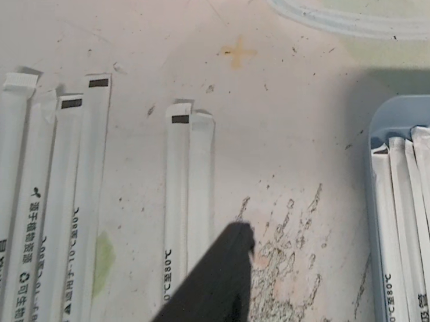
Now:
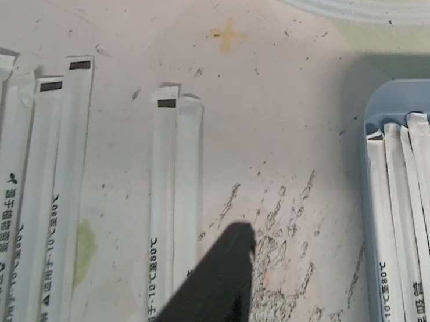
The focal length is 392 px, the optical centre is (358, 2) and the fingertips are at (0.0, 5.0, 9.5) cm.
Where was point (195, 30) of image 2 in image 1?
[207, 48]
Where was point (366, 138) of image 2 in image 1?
[372, 152]
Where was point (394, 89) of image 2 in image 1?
[399, 104]
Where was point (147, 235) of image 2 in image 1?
[162, 247]
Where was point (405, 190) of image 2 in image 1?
[410, 202]
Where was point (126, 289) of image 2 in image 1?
[142, 299]
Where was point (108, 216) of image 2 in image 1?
[125, 228]
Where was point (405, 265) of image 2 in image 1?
[410, 277]
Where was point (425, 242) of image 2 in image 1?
[429, 254]
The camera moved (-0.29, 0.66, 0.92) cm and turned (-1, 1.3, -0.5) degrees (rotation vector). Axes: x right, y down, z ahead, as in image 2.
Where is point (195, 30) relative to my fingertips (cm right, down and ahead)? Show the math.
In image 1: (207, 48)
Lens distortion: small, but non-square pixels can throw off triangulation
Depth ≈ 26.2 cm
Right of the camera ≈ -10.9 cm
Down from the camera ≈ 1.7 cm
Offset = (right, down, depth) − fingertips = (-10.9, 1.7, 26.2) − (0.0, 5.0, 9.5) = (-10.9, -3.3, 16.7) cm
Between the fingers? no
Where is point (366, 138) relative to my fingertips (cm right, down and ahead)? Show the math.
In image 1: (372, 152)
Lens distortion: small
Corrected for the turn = (372, 152) rotated by (1, -1.3, 0.5) degrees = (362, 144)
Parallax in y = 144 − 138 = 6 px, too small to triangulate
Depth ≈ 23.0 cm
Right of the camera ≈ 0.5 cm
Down from the camera ≈ 7.5 cm
Offset = (right, down, depth) − fingertips = (0.5, 7.5, 23.0) − (0.0, 5.0, 9.5) = (0.5, 2.5, 13.5) cm
Between the fingers? no
